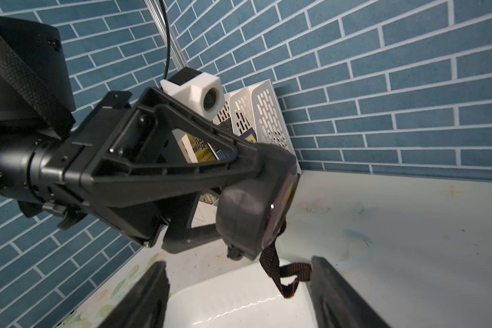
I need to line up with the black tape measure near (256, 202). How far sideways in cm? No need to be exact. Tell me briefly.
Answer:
1 cm right, roughly.
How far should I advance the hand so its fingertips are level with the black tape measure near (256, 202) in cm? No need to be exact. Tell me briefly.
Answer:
2 cm more.
